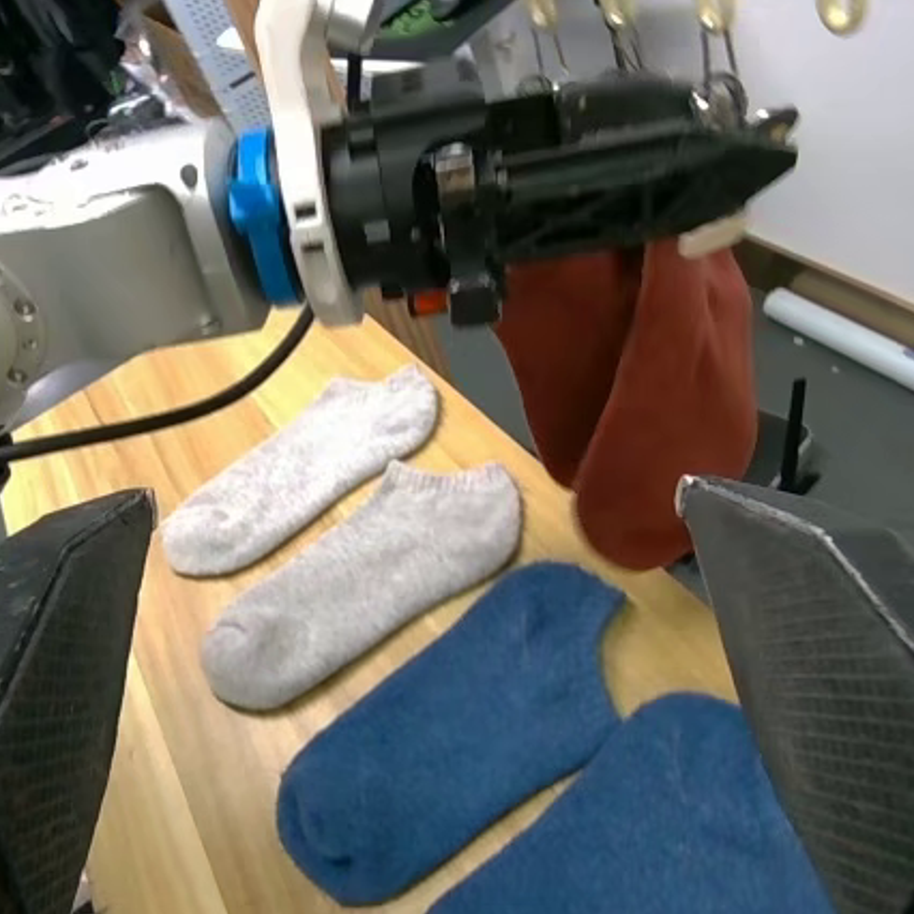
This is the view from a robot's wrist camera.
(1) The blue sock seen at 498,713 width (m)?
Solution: 0.077 meters
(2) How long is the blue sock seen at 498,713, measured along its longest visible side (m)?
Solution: 0.172 meters
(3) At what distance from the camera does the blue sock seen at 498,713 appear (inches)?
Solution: 13.9 inches
